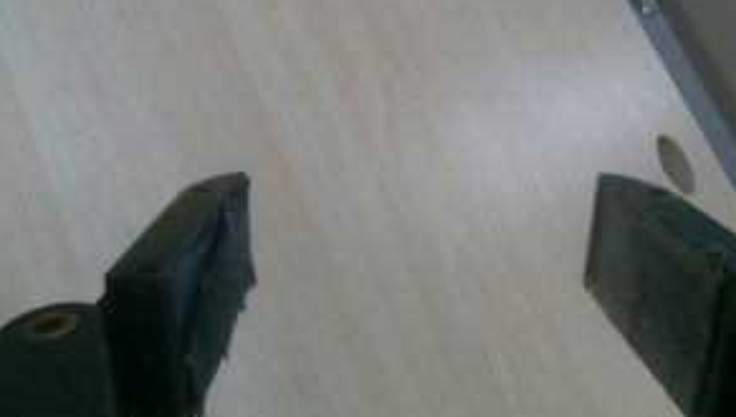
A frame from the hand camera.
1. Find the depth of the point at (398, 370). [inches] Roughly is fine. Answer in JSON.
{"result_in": 9}
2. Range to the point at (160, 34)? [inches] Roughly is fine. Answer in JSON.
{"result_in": 8}
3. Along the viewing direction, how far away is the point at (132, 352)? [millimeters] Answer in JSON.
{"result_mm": 69}
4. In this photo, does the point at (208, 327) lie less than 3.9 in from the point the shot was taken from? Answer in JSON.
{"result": true}
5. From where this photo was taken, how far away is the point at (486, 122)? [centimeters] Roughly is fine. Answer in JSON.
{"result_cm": 30}
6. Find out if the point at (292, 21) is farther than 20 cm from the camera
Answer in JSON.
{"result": true}
